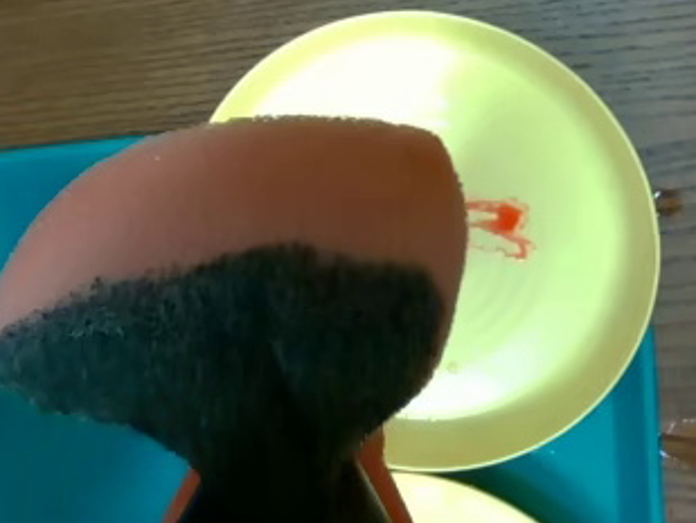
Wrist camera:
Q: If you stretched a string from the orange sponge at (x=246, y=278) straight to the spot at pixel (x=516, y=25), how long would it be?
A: 260 mm.
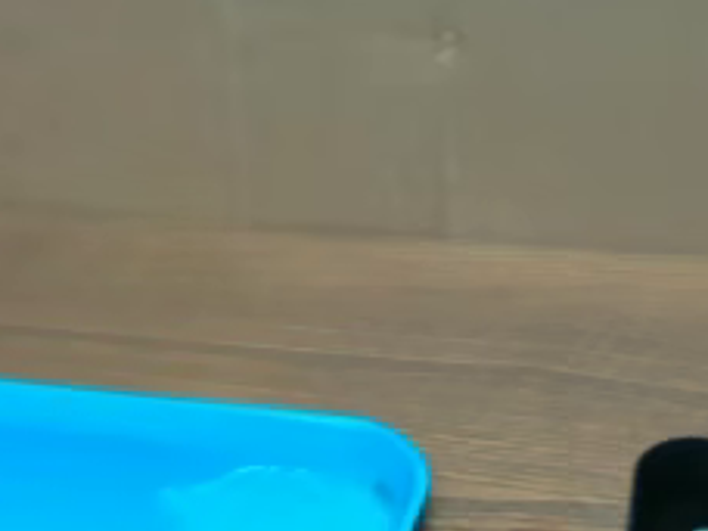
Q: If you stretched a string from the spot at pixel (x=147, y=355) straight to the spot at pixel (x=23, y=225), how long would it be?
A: 230 mm.
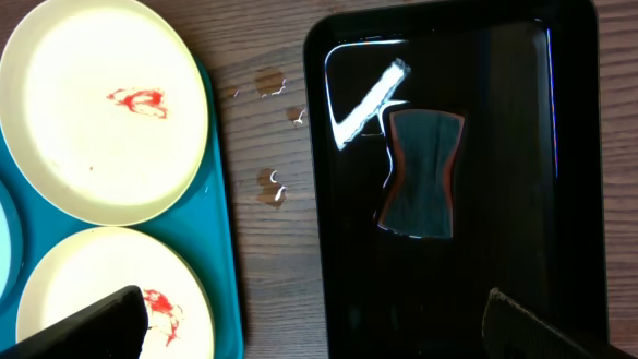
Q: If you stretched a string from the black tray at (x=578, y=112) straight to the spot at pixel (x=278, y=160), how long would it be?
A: 219 mm.
